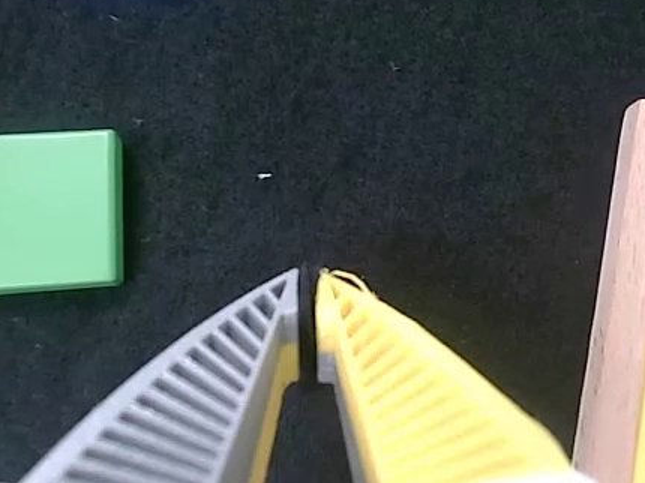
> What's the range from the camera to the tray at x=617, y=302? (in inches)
6.3 inches.
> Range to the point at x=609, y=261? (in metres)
0.164 metres.
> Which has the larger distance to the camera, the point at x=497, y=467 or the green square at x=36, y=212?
The green square at x=36, y=212.
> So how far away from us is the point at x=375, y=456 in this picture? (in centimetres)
9.2 centimetres.
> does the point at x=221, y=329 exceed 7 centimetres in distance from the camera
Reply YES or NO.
YES.
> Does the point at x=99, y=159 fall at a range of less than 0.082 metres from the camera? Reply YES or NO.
NO.
